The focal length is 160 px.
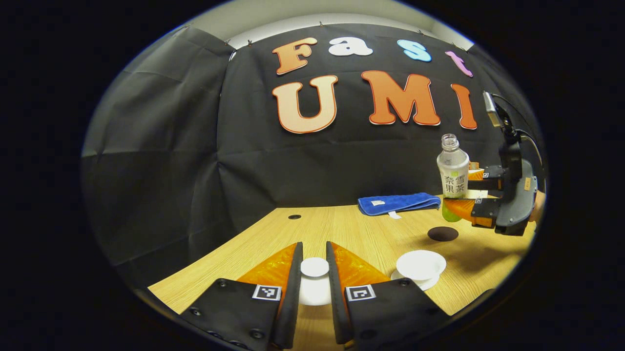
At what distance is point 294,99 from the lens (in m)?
0.647

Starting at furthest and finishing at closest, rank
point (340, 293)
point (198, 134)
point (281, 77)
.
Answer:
point (281, 77), point (198, 134), point (340, 293)

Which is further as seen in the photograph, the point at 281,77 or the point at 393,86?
the point at 281,77

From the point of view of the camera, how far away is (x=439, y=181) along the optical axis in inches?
23.19

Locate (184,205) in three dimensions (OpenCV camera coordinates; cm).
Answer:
(-48.5, 12.0, 43.3)

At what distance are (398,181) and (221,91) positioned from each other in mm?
1044

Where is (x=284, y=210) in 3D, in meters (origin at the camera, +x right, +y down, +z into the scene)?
(-0.141, 0.185, 0.749)

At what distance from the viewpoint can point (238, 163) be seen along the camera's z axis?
2.245 ft

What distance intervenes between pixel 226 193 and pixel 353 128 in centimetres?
69.6

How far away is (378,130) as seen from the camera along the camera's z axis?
0.616 meters

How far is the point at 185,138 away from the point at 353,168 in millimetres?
734

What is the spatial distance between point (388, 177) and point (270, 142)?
0.577 m

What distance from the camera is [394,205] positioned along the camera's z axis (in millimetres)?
575

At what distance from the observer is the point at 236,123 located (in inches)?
25.98

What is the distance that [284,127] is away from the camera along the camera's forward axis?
2.232ft

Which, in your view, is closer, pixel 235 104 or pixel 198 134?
pixel 198 134

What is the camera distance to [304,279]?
0.091 meters

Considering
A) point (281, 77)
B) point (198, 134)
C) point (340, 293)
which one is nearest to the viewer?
point (340, 293)

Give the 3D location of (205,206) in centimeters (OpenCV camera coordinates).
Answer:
(-46.2, 14.1, 54.6)

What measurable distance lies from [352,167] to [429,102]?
1.819 feet

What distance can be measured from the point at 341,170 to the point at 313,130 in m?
0.239

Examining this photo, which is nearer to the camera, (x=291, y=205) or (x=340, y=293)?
(x=340, y=293)

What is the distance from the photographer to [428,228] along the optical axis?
14.48 inches
